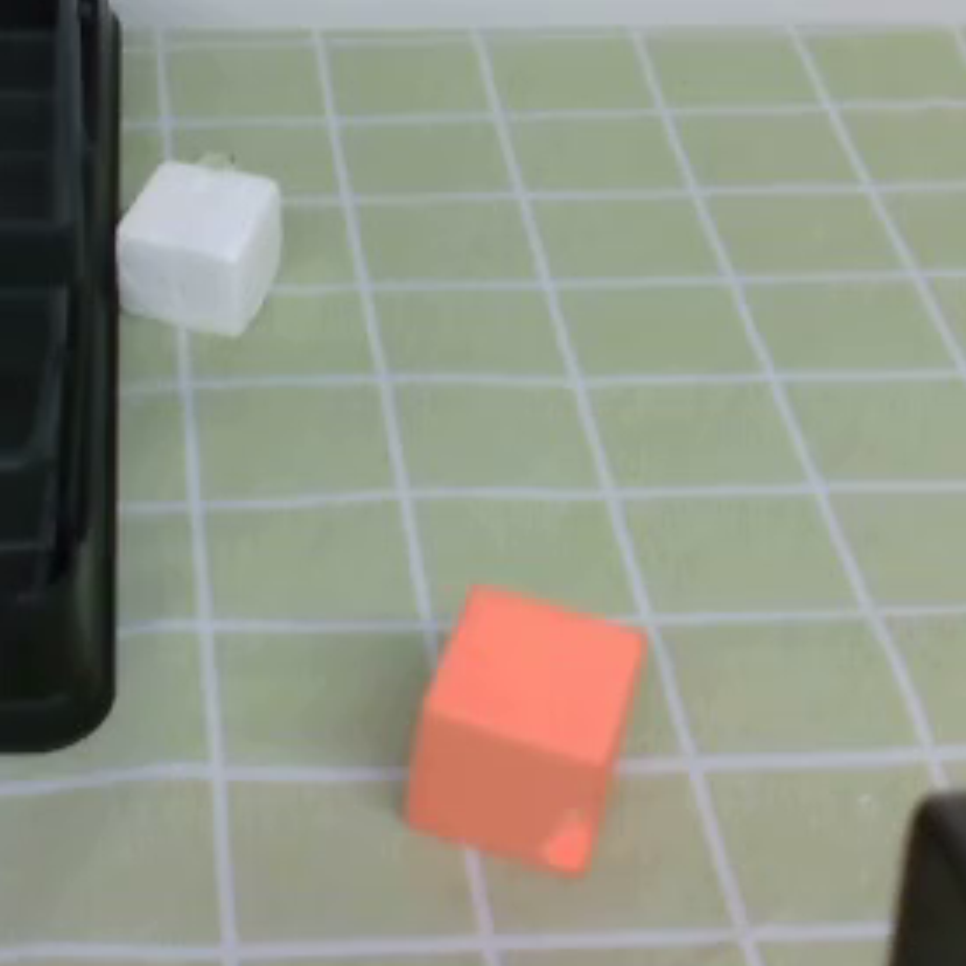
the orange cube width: 3.6 centimetres
